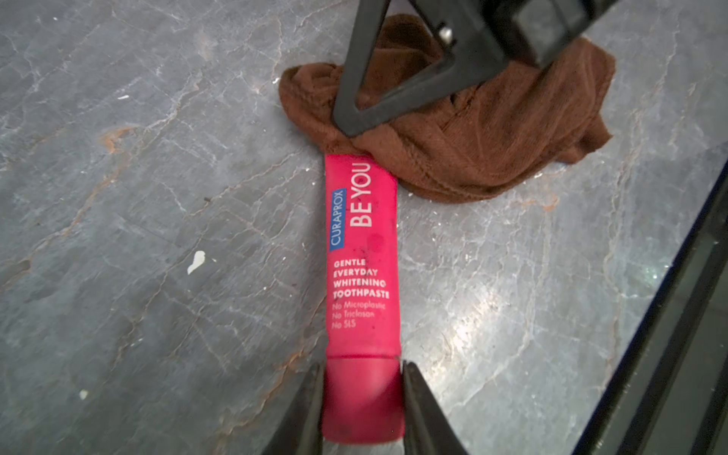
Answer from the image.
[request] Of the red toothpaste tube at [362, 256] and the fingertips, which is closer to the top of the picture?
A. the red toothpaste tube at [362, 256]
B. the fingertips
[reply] A.
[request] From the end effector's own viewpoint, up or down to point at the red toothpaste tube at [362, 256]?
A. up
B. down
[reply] A.
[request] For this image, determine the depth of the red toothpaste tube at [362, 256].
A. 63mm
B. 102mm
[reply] B.
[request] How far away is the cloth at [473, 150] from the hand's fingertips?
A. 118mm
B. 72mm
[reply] A.
